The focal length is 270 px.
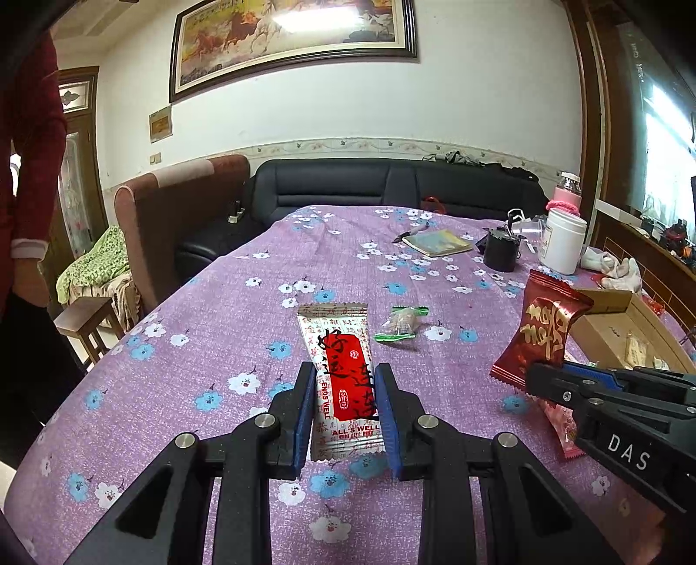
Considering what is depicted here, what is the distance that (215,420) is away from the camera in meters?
0.17

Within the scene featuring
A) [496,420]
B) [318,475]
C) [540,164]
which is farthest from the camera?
[540,164]

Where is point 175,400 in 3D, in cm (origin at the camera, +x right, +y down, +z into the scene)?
(-13.6, 8.1, 17.3)

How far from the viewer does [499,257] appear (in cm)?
36.7

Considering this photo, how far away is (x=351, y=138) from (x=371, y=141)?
5.01 inches

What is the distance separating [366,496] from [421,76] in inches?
73.30

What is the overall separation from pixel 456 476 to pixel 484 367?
184 millimetres

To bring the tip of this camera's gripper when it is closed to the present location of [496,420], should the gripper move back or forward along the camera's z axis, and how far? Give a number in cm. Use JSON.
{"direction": "forward", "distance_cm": 3.2}

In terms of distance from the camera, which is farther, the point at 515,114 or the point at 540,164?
the point at 540,164

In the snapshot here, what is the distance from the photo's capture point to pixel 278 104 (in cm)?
139.5

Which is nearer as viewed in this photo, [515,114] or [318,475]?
[318,475]

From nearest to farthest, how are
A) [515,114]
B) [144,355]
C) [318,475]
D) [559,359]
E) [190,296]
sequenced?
[559,359]
[318,475]
[144,355]
[190,296]
[515,114]

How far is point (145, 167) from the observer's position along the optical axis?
175.8 cm

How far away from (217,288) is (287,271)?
0.10 meters

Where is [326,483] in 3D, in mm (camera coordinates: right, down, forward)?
(-11, 110, 132)

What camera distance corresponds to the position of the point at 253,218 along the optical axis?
1480 millimetres

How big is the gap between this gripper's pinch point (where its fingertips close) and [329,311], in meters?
0.03

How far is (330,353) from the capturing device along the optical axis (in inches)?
4.70

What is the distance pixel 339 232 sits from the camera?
510mm

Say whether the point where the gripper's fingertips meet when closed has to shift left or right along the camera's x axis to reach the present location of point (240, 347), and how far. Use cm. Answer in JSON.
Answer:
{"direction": "left", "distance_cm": 9.6}

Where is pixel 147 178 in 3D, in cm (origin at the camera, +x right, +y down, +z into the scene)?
(-88.5, -54.6, 87.2)

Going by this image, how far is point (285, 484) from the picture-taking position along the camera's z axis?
0.428 feet

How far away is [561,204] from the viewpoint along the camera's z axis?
39.5cm

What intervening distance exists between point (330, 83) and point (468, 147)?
958 millimetres

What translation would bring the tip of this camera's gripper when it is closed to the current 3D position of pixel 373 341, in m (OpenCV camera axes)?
(0.028, 0.004, 0.115)

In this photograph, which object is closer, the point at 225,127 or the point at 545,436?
the point at 545,436

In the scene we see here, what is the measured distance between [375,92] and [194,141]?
142.0 centimetres
